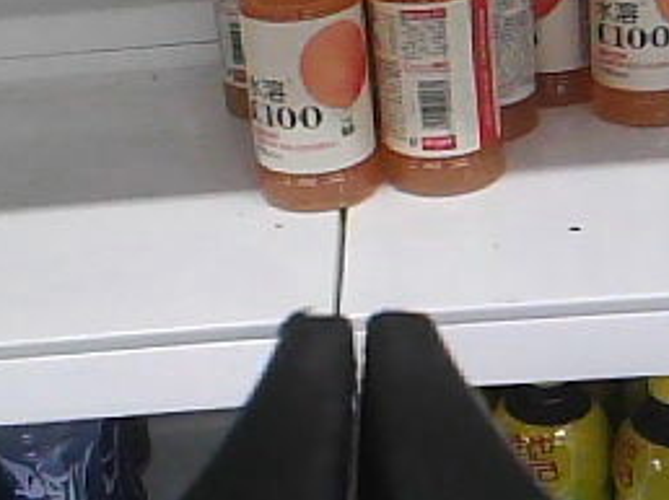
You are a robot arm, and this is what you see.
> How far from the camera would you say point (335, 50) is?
around 618 mm
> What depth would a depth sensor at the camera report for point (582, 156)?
around 678 mm
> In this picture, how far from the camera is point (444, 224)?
around 631 mm
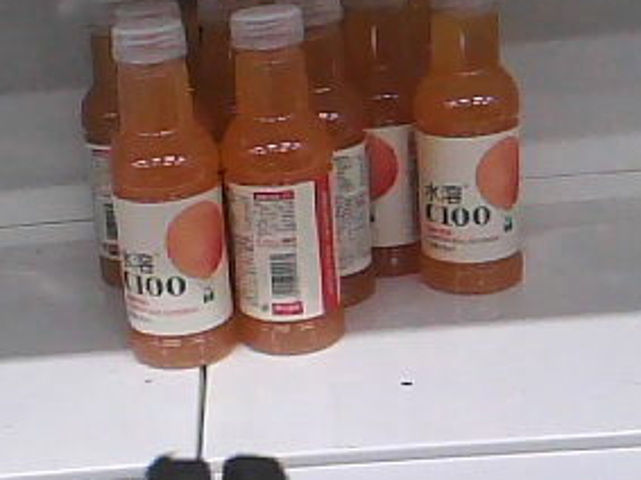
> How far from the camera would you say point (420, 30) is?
around 708 mm
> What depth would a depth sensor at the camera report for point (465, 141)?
around 686 mm
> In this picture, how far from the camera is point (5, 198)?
around 848 mm
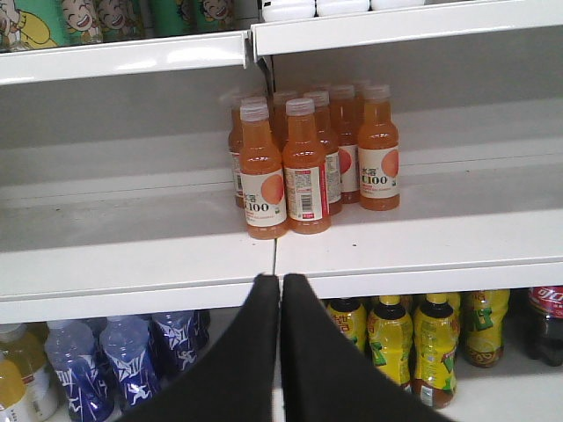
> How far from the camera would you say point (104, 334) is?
around 684 mm
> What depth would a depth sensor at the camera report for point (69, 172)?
around 870 mm
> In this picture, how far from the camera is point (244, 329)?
around 86 mm
